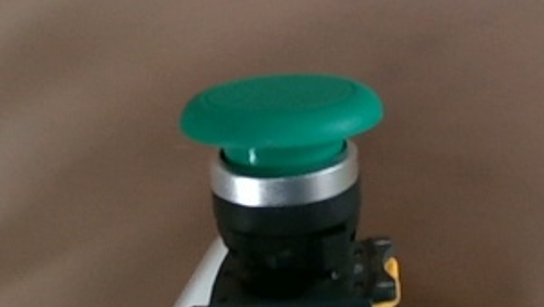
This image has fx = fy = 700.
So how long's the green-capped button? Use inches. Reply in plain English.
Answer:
At its longest, the green-capped button measures roughly 1.5in.
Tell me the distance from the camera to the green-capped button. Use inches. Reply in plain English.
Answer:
The green-capped button sits 5.1in from the camera.
